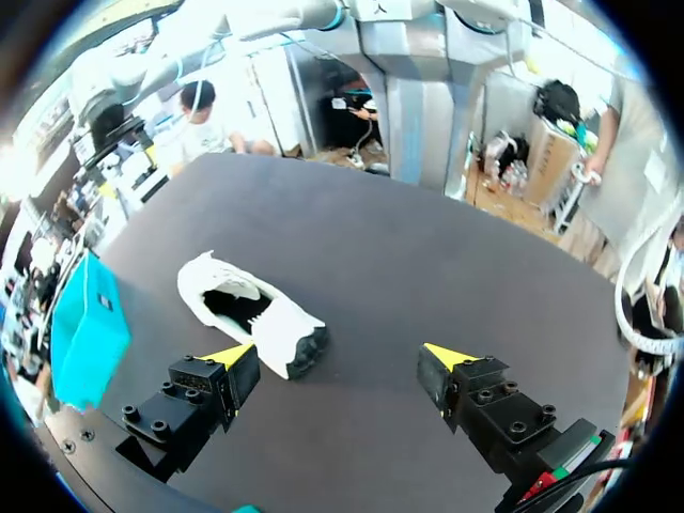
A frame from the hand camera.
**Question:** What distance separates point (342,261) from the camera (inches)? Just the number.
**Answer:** 14.5

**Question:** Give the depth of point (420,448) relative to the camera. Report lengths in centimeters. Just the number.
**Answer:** 18.8

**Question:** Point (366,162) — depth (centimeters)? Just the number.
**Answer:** 189.8

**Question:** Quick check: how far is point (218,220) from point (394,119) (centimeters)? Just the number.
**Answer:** 63.3

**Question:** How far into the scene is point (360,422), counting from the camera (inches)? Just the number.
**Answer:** 8.7

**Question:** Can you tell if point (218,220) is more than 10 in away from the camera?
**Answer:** Yes

